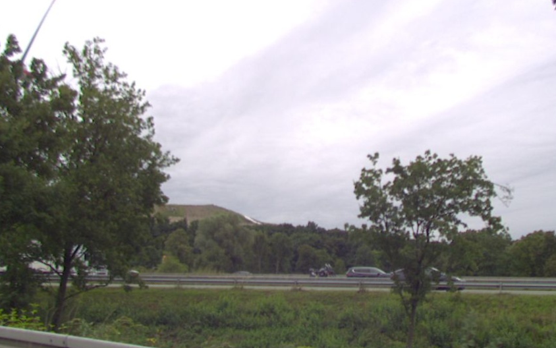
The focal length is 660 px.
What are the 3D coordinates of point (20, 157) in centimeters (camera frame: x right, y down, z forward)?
(-663, -38, 1713)

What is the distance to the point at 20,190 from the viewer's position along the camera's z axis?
666 inches

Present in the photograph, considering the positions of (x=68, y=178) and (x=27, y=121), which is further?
(x=68, y=178)

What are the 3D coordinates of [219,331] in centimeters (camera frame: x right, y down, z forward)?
(-330, 859, 3618)

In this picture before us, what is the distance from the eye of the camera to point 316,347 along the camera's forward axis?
32931 millimetres

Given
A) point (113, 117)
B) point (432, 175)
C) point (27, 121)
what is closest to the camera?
point (27, 121)

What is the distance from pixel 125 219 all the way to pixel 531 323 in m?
20.3

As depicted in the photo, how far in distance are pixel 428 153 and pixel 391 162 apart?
1623 mm

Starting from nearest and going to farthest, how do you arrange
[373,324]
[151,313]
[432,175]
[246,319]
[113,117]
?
[113,117], [432,175], [373,324], [246,319], [151,313]

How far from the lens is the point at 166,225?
82.7ft

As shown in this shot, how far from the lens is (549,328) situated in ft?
103

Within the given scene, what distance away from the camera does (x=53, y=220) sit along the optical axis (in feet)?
63.6

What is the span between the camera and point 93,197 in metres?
21.0

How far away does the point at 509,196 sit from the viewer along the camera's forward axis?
95.0ft

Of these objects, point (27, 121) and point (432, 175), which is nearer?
point (27, 121)

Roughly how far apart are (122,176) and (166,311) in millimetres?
17724

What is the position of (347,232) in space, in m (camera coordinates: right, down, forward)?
(3.07, 2.56, 28.87)

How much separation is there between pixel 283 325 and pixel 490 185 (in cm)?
1310

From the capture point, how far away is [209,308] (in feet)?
128

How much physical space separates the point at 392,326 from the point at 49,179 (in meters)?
20.0

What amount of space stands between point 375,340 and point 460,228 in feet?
24.4

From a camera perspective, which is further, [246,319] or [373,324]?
[246,319]

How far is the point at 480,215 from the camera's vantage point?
28353 mm
